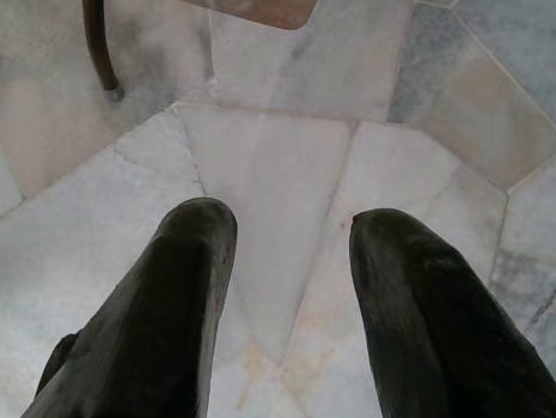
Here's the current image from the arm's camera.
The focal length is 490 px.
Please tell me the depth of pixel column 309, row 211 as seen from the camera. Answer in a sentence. It's about 0.656 m away.
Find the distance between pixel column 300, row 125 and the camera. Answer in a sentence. The camera is 0.650 m from pixel column 300, row 125.
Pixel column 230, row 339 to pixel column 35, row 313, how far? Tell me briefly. 0.259 m
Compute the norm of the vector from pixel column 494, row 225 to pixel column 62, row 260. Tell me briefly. Just about 0.590 m.
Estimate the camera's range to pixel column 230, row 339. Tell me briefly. Around 0.654 m.
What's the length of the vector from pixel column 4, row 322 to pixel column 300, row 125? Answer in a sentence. It comes to 0.470 m.
